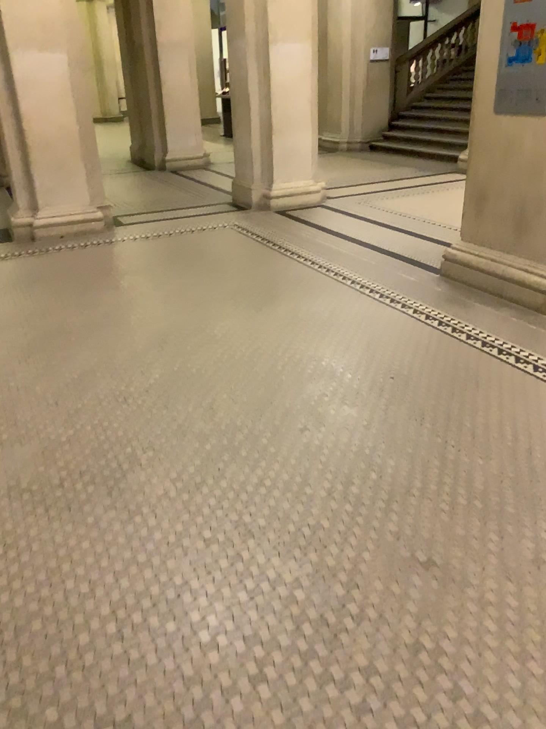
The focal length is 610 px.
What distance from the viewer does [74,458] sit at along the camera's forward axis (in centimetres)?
260

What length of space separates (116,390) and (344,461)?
1.30m

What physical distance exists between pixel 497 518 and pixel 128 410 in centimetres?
174

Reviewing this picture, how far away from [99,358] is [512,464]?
2282 mm

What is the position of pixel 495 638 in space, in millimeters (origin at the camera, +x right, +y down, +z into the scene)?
(633, 797, 1717)

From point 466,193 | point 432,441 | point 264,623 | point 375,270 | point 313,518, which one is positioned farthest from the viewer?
point 375,270

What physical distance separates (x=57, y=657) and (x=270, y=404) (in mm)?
1524

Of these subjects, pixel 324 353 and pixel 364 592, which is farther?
pixel 324 353

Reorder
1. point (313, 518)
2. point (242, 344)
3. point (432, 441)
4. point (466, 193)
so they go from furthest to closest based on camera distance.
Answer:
point (466, 193), point (242, 344), point (432, 441), point (313, 518)

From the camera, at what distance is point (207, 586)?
6.29ft

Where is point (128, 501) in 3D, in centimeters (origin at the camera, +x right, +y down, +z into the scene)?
(-55, 55, 232)

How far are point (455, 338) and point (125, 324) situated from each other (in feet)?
6.91

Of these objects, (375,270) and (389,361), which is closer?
(389,361)

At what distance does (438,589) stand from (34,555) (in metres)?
1.34

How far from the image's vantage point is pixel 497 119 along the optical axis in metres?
3.90

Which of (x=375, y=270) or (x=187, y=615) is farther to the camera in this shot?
(x=375, y=270)

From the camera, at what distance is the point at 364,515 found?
2207 millimetres

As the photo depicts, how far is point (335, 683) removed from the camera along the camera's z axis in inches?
63.0

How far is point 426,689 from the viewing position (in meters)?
1.58

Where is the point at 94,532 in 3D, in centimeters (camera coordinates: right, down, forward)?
(-64, 63, 217)

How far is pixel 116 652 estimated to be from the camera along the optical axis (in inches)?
67.4

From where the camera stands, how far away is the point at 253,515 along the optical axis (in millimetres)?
2221

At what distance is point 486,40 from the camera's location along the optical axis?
3.85 metres
